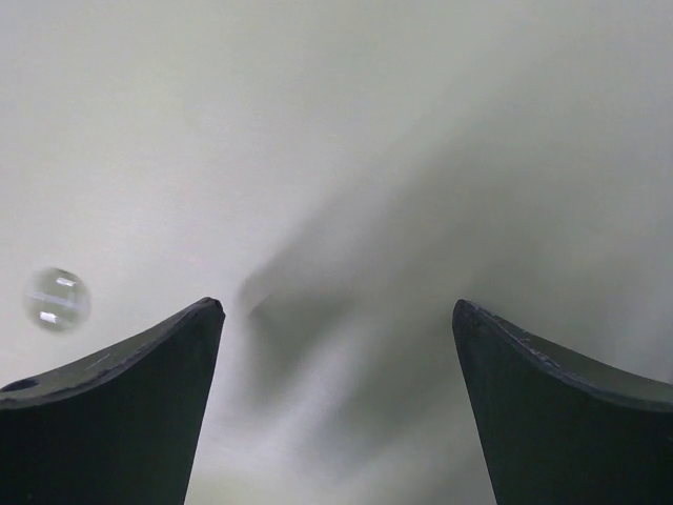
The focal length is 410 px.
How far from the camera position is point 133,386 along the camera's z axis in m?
0.086

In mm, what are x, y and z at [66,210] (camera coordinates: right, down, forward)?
(-121, -20, 180)

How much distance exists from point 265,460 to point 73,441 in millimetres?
123

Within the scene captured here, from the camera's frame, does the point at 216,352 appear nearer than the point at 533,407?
No

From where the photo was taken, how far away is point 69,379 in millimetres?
79

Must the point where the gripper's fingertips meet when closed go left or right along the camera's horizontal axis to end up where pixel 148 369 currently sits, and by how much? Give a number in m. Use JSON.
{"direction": "left", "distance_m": 0.042}

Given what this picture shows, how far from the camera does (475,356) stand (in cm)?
12.6

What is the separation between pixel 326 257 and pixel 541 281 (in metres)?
0.083

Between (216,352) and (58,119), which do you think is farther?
(58,119)

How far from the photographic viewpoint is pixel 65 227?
0.592 feet

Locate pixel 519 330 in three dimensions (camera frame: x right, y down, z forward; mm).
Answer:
(46, 19, 105)

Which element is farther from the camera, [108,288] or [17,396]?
[108,288]

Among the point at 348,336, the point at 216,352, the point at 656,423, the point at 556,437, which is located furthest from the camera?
the point at 348,336

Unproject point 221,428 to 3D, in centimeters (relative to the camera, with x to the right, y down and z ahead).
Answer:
(-5.2, 7.4, 17.7)

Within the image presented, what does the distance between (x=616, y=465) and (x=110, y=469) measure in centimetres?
8.8

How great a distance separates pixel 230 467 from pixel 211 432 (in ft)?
0.057

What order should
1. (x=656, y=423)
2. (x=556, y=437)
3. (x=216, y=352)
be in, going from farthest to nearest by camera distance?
(x=216, y=352), (x=556, y=437), (x=656, y=423)

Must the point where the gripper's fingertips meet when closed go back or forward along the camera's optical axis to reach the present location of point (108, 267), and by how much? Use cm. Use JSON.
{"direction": "forward", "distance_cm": 3.0}

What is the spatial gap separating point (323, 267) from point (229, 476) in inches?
3.97

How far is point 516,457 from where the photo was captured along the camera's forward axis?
0.098 metres

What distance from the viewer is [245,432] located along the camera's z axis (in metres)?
0.176

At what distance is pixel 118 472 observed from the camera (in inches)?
3.18

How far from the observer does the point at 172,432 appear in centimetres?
10.6

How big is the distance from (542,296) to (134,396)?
0.140 metres

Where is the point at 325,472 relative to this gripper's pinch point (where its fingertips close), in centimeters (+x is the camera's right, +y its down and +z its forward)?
(-0.5, 7.2, 2.3)

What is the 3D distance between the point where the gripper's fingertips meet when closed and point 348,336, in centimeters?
2.2

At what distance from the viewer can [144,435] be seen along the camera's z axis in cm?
9.1
